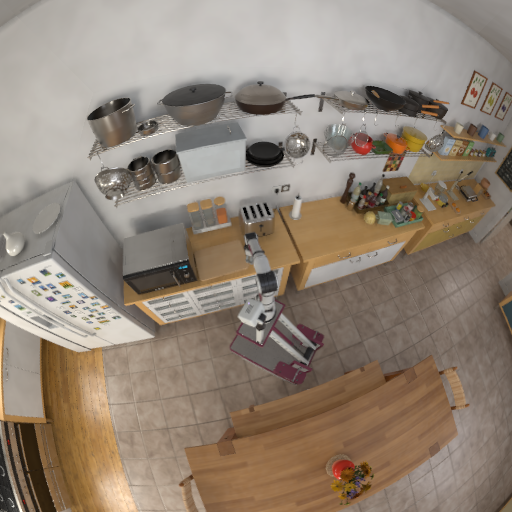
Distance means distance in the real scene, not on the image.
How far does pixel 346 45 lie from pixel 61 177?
2218 millimetres

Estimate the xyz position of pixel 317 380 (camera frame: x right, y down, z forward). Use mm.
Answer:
(657, 1331, 2283)

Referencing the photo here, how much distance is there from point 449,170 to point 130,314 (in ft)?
14.513

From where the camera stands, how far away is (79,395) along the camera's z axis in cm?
204.2

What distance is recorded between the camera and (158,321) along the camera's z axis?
234.3 centimetres

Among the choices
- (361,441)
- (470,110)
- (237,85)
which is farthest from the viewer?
(470,110)

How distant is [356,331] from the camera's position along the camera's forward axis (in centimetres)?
256.1

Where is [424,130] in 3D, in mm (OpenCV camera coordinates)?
(1788, -1332, 1873)

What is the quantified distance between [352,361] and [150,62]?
10.369 feet

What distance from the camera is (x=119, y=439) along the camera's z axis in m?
1.832

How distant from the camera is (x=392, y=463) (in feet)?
3.897

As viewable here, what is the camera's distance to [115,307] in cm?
170.6

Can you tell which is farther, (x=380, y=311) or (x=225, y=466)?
(x=380, y=311)

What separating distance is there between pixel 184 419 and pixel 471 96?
4.739 meters

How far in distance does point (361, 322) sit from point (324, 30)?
2864 millimetres

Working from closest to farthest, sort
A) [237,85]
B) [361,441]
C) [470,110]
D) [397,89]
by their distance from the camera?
[237,85] < [361,441] < [397,89] < [470,110]

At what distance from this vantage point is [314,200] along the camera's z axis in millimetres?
2435

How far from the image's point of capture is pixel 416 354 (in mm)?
2353

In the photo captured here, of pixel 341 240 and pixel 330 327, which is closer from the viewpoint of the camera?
pixel 341 240

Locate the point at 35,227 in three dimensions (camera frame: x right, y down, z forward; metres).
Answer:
(-1.464, -0.189, 1.117)

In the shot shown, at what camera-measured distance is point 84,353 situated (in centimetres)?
233.7

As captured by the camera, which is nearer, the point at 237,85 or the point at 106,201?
the point at 237,85

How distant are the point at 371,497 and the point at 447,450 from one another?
115.7cm
